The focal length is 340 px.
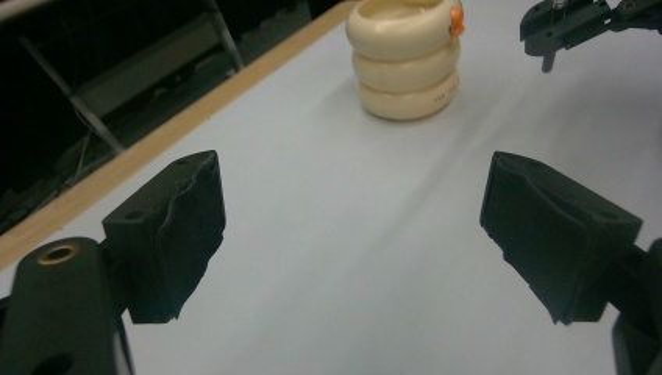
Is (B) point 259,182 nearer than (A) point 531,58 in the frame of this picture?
Yes

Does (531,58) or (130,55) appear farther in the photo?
(130,55)

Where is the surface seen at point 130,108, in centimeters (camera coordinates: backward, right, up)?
(-196.5, -117.2, 46.2)

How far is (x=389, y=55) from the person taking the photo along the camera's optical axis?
0.291 m

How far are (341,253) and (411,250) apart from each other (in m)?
0.052

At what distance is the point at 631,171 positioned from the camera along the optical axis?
0.819ft

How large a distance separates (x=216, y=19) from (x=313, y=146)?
1.645 meters

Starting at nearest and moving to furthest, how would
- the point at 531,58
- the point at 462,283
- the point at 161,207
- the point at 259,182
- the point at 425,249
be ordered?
the point at 161,207 < the point at 462,283 < the point at 425,249 < the point at 259,182 < the point at 531,58

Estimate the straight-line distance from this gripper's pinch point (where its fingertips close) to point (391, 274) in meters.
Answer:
0.141

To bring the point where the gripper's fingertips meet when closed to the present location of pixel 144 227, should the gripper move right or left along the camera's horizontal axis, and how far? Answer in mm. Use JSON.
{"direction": "left", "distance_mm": 47}

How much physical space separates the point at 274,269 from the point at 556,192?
21.7 cm

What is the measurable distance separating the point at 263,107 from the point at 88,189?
0.241 m

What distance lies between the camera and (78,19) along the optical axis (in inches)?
56.55

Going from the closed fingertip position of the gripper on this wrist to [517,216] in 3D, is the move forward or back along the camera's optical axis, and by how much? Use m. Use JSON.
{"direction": "back", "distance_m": 0.027}

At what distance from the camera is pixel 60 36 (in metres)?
1.400

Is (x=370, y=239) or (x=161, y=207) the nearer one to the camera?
(x=161, y=207)

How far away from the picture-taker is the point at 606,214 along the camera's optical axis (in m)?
0.066

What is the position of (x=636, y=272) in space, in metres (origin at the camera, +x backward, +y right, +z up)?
(-0.063, 0.057, -0.016)

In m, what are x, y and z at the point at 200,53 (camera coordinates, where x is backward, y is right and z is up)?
(-1.761, -0.682, 0.698)

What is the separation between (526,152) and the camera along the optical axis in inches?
11.15

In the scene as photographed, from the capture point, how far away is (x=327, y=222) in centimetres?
27.9

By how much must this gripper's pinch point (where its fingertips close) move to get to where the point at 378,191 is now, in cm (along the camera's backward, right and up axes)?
(-17.8, 3.1, -0.1)

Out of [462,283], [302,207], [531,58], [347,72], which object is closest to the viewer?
[462,283]

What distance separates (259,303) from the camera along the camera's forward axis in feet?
0.797

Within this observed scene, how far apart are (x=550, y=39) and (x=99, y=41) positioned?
6.080 ft

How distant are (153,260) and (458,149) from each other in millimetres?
282

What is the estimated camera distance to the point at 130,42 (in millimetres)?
1601
